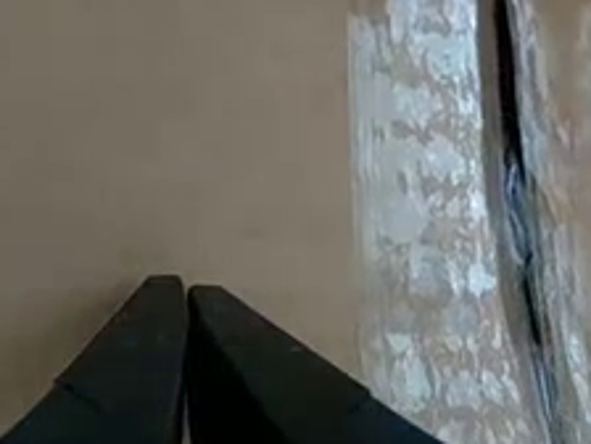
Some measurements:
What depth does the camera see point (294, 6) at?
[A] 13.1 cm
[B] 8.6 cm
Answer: [A]
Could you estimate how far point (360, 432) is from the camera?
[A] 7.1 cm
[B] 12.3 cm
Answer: [A]
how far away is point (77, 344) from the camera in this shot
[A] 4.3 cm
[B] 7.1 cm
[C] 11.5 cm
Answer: [C]
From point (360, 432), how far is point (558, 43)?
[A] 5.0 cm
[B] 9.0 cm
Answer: [B]
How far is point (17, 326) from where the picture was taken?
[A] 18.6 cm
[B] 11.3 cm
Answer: [B]
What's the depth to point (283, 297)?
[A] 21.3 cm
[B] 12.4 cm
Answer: [B]
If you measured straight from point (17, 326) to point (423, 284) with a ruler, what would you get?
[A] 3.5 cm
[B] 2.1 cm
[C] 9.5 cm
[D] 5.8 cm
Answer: [D]
